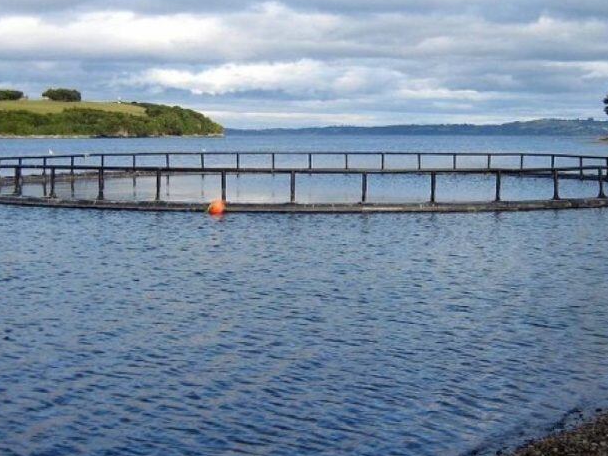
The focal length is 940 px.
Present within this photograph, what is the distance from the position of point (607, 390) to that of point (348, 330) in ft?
19.9

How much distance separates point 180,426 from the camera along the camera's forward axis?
43.1ft

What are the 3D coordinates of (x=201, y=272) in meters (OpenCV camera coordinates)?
(-3.00, 1.31, 27.70)

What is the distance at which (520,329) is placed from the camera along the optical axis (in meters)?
19.6

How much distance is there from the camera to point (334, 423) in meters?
13.3

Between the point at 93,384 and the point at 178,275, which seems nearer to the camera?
the point at 93,384

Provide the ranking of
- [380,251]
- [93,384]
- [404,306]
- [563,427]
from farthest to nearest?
1. [380,251]
2. [404,306]
3. [93,384]
4. [563,427]

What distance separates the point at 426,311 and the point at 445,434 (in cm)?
882

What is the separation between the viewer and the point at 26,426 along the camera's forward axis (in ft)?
43.0

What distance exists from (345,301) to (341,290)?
167 cm

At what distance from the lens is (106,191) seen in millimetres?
58955

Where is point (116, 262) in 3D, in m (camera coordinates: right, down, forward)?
(-5.92, 1.09, 29.85)

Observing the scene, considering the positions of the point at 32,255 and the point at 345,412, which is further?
the point at 32,255

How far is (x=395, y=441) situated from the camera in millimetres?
12455

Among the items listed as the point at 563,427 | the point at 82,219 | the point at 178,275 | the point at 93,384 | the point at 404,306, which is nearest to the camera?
the point at 563,427

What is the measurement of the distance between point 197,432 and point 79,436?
1.57m

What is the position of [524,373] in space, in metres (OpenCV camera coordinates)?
(3.73, 2.46, 15.94)

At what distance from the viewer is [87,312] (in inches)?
844

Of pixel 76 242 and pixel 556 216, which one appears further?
pixel 556 216

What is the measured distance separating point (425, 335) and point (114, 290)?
369 inches

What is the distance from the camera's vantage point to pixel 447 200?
5517cm

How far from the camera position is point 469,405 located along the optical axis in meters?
14.1

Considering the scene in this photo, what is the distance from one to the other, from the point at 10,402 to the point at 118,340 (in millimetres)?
4415
